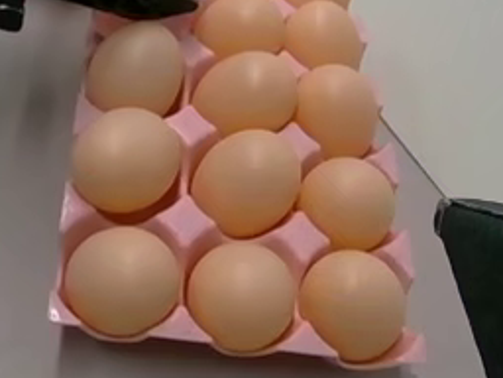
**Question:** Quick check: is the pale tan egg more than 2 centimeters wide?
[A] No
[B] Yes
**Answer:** B

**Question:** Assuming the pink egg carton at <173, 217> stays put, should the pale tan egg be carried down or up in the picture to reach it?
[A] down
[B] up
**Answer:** B

